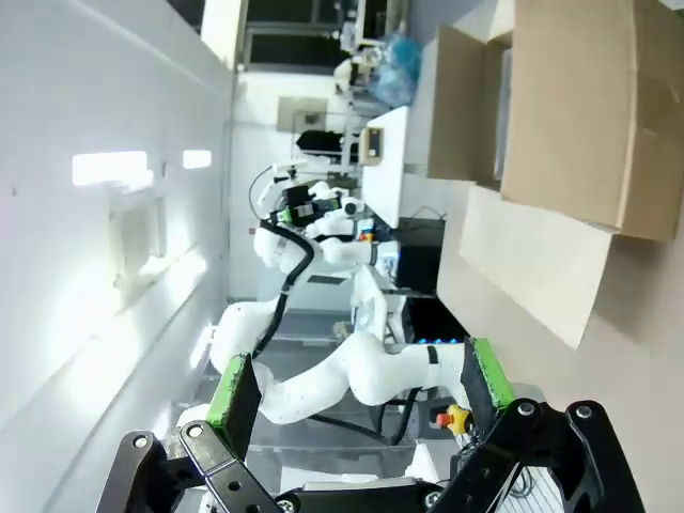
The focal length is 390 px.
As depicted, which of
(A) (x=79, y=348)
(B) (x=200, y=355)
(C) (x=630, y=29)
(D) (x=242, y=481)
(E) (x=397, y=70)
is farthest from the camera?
(B) (x=200, y=355)

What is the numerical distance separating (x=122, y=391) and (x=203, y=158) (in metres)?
3.03

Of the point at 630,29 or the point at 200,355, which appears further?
the point at 200,355

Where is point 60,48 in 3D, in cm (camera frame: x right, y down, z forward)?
(-166.2, -127.1, 160.6)

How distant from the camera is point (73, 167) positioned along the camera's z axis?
2.00 m

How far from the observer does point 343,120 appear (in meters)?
5.79

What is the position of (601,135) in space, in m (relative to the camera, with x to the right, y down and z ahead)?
(0.241, -0.120, 0.293)

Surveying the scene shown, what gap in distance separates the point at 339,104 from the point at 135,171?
3.71 meters

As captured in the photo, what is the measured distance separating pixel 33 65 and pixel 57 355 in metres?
1.68

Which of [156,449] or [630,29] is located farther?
[630,29]

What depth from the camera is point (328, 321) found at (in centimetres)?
549.3

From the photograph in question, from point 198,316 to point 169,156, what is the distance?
6.779 ft

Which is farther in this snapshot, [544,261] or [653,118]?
[544,261]

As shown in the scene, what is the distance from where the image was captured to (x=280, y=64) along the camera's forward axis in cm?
565.3

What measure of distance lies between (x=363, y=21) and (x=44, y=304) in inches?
172.22

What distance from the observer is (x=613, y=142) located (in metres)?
0.28

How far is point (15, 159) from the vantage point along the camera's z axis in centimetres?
143.9

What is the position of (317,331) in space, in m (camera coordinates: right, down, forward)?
(-0.341, 0.944, 5.391)

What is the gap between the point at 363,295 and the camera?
98.28 inches

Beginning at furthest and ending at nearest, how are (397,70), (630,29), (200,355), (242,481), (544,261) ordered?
(200,355)
(397,70)
(544,261)
(630,29)
(242,481)

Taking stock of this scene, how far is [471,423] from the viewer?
1.01 m

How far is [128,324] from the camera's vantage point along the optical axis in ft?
9.28

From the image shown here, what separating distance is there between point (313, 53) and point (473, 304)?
5985 mm
